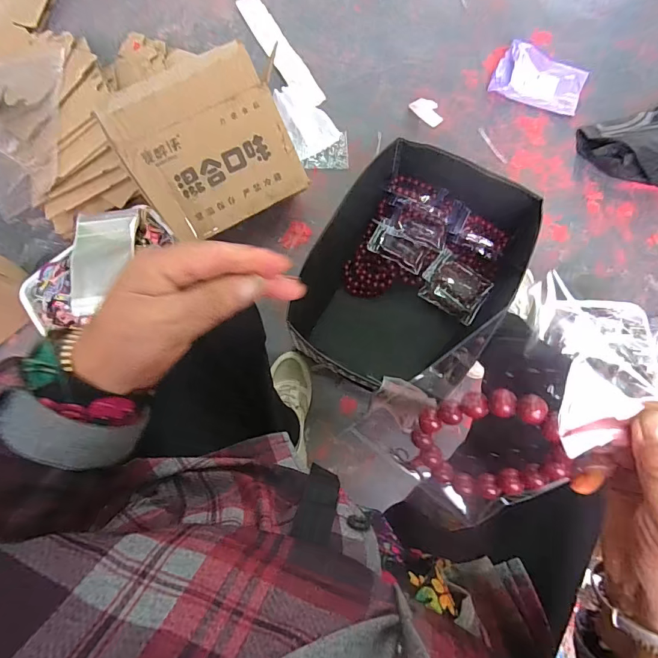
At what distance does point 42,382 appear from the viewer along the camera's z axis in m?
0.221

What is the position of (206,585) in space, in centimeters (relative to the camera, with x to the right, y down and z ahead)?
(-6.2, 12.8, 20.5)

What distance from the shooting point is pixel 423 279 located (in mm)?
814

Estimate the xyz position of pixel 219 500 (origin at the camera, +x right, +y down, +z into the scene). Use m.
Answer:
(-0.092, 0.144, 0.344)

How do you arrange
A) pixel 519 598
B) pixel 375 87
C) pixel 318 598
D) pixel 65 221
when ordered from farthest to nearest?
pixel 375 87 > pixel 65 221 > pixel 519 598 > pixel 318 598

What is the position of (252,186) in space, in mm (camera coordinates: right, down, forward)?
(-141, -261, 751)

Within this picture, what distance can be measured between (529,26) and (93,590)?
55.85 inches

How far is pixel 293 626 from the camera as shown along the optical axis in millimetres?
197

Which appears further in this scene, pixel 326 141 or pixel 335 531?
pixel 326 141

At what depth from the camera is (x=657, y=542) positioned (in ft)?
0.636

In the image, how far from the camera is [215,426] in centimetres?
41.8

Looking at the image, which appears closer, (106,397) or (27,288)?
(106,397)

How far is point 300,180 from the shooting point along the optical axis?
30.57 inches

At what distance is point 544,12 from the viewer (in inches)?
42.32

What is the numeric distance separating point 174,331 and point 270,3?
3.914ft

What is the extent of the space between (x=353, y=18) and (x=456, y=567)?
1.239 m

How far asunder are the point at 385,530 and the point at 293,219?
700mm

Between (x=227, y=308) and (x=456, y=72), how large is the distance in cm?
106.7

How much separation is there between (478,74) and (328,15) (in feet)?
1.371

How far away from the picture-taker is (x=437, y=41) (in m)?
1.044

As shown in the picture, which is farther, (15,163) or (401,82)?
(401,82)

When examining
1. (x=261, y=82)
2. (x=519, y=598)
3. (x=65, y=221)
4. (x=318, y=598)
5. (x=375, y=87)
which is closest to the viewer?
(x=318, y=598)

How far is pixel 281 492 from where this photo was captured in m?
0.363
